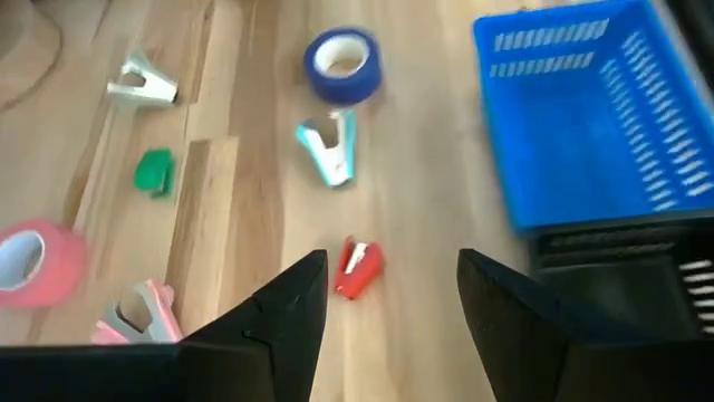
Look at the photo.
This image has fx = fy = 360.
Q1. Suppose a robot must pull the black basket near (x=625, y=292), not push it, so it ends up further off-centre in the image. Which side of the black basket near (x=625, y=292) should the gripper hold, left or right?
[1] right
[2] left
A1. [1] right

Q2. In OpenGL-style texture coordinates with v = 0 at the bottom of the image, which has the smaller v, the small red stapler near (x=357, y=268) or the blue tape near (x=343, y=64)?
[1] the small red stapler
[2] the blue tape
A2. [1] the small red stapler

